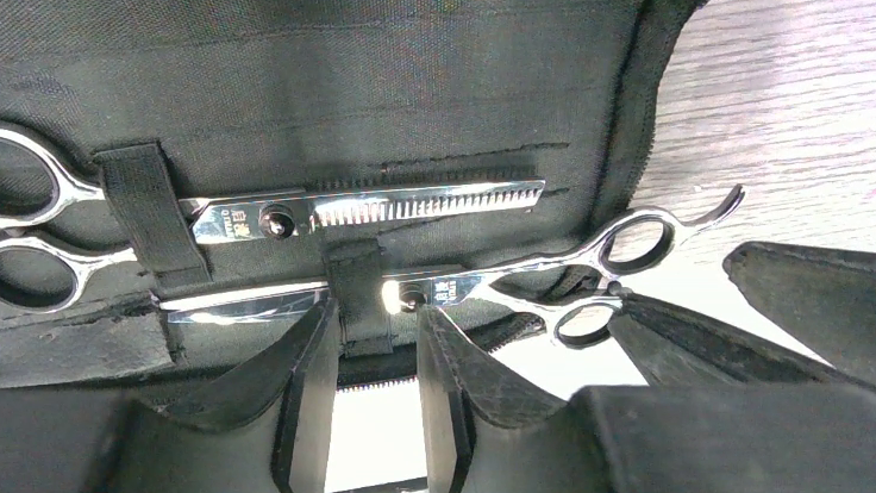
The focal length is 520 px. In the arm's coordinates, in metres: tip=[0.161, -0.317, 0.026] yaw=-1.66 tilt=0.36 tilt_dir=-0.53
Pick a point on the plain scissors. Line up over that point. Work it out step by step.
Plain scissors: at (427, 287)
Going straight down, the gripper lands at: (371, 307)
Gap right in the image ≈ 0.015 m
Gap up in the image ≈ 0.006 m
Image right, in the arm's axes = (cos(yaw), sin(yaw)) = (cos(-1.66), sin(-1.66)) = (-0.089, -0.996)
Image up, in the arm's axes = (-sin(yaw), cos(yaw)) = (0.996, -0.089)
Move = gap right × image right + gap up × image up = 0.015 × (-0.089, -0.996) + 0.006 × (0.996, -0.089) = (0.005, -0.015) m
New position = tip + move = (0.161, -0.317) + (0.005, -0.015) = (0.166, -0.332) m
Distance to move = √(0.005² + (-0.015)²) = 0.016 m
Lined up to begin with (within 0.02 m)? 0.016 < 0.02, so yes
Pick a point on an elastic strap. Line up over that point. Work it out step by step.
Elastic strap: at (137, 186)
Going straight down, the gripper lands at: (371, 307)
Gap right in the image ≈ -0.056 m
Gap up in the image ≈ 0.043 m
Image right, in the arm's axes = (cos(yaw), sin(yaw)) = (cos(-1.66), sin(-1.66)) = (-0.089, -0.996)
Image up, in the arm's axes = (-sin(yaw), cos(yaw)) = (0.996, -0.089)
Move = gap right × image right + gap up × image up = -0.056 × (-0.089, -0.996) + 0.043 × (0.996, -0.089) = (0.048, 0.052) m
New position = tip + move = (0.161, -0.317) + (0.048, 0.052) = (0.209, -0.265) m
Distance to move = √(0.048² + 0.052²) = 0.071 m
Lined up to begin with (within 0.02 m)? 0.071 ≥ 0.02, so no
